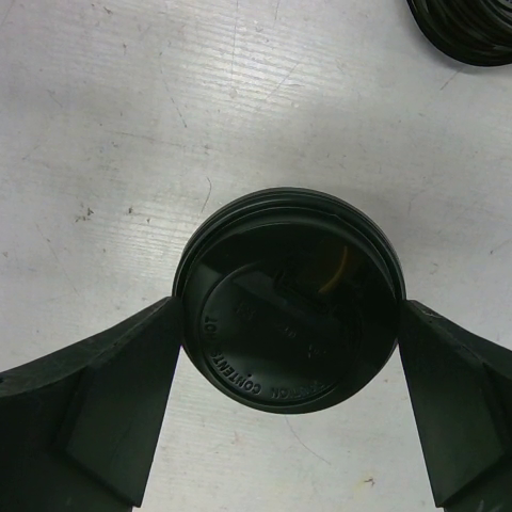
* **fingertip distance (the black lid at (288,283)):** 1.0 cm.
